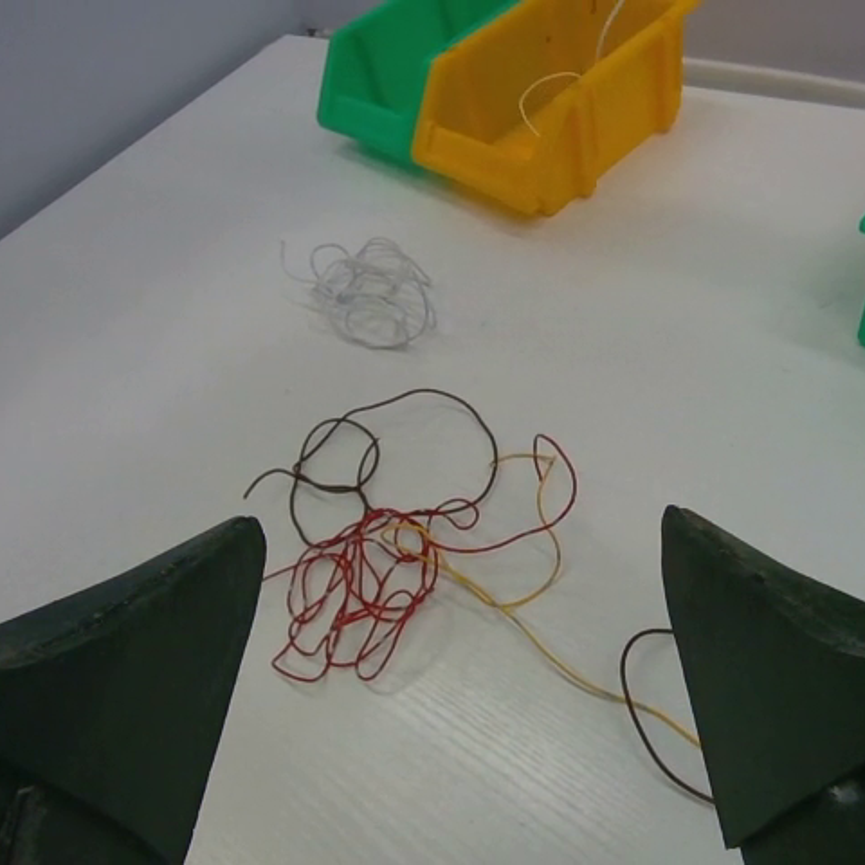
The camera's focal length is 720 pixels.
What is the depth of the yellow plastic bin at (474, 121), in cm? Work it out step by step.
Physical size ≈ 17.9 cm
Edges: (422, 107), (678, 107)
Apparent size = 678 - 422 = 256 px
Distance from the camera = focal length × physical size / apparent size = 720 × 17.9 / 256 = 50.3 cm
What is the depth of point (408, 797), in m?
0.278
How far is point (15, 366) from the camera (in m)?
0.507
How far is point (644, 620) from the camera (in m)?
0.302
